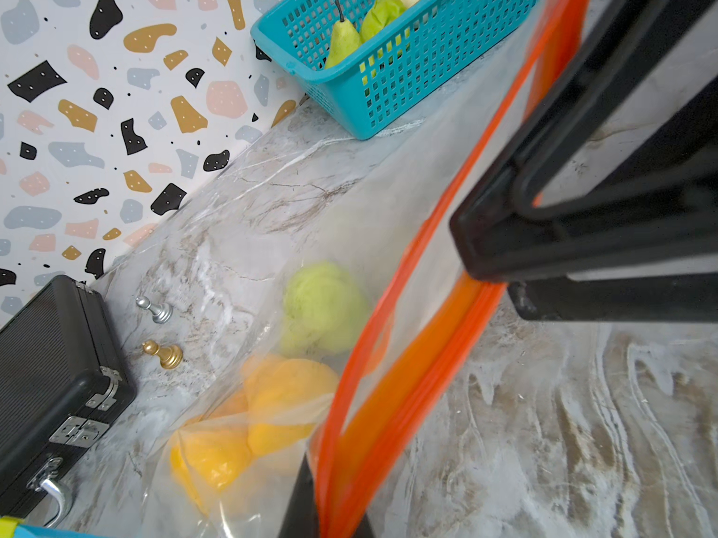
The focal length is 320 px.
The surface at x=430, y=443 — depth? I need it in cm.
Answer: 21.7 centimetres.
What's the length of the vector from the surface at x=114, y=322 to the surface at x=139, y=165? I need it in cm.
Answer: 21.6 centimetres.
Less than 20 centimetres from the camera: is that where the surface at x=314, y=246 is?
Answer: No.
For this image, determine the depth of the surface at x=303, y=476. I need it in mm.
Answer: 77 millimetres.
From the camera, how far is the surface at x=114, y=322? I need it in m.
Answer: 0.381 metres.
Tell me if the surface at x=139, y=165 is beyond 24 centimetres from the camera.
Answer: Yes.
